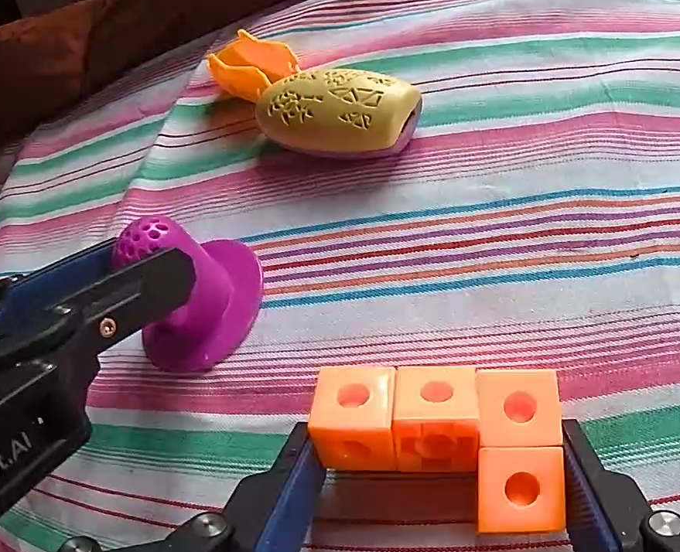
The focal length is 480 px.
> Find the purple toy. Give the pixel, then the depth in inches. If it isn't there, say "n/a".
(214, 307), 6.4 in
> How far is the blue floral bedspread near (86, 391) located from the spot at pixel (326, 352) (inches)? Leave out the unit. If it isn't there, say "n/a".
n/a
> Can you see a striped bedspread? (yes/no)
yes
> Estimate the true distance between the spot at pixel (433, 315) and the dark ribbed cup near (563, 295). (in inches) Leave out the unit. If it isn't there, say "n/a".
n/a
